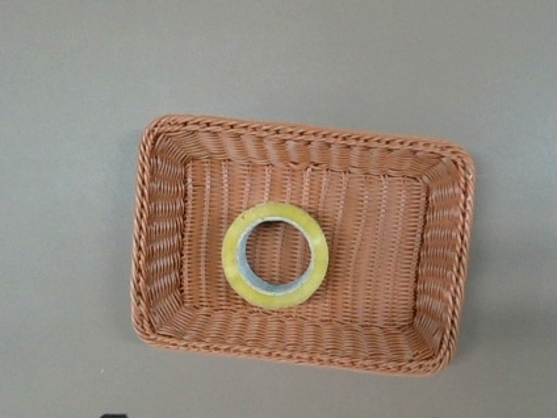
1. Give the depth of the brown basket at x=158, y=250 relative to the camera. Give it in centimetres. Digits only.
56.3
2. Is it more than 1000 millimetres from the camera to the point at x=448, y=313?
no
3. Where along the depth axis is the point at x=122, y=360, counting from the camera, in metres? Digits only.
0.605
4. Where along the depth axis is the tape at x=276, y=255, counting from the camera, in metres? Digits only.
0.586
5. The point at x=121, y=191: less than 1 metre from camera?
yes
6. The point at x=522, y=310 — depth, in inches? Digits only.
22.0
